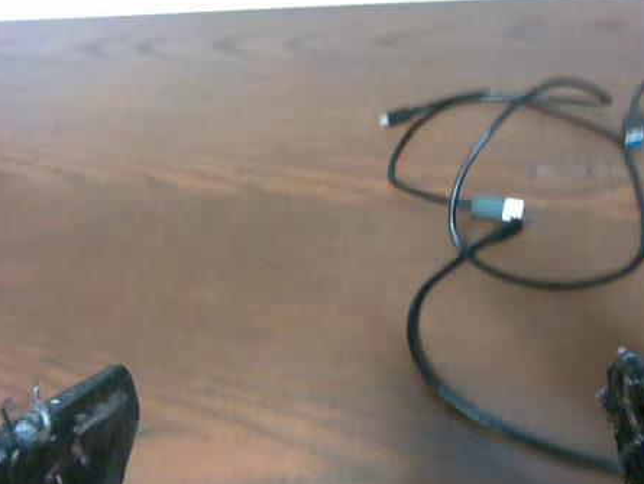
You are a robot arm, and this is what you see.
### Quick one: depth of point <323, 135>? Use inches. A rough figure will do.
16 inches

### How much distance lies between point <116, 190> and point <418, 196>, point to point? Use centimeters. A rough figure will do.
25 centimeters

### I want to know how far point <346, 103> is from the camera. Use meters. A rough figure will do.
0.42 meters

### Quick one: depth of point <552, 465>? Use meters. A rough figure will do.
0.20 meters

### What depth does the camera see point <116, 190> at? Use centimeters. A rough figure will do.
40 centimeters

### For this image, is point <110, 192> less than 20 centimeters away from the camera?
No

